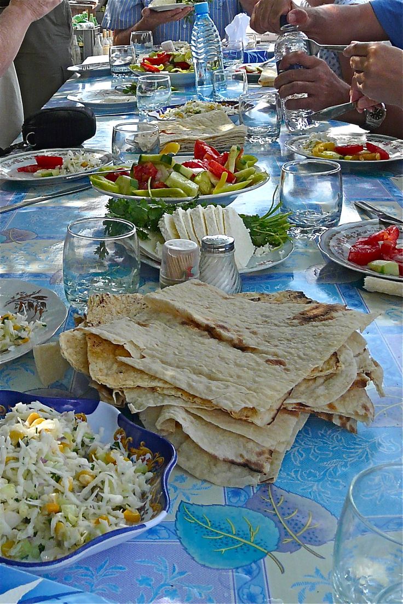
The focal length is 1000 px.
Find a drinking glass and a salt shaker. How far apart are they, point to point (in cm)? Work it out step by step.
Drinking glass: pixel (100, 260), depth ≈ 105.2 cm
Salt shaker: pixel (219, 263), depth ≈ 105.2 cm
Gap across the image ≈ 12.6 cm
Depth gap = 105.2 − 105.2 = 0.0 cm
Distance = √(gap across the image² + depth gap²) = √(12.6² + 0.0²) = 12.6 cm
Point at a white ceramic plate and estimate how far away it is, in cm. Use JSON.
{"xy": [188, 198], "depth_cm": 128.2}
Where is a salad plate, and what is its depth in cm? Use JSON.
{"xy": [249, 268], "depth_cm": 114.2}
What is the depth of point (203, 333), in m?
0.923
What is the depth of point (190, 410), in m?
0.851
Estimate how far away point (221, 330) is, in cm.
91.2
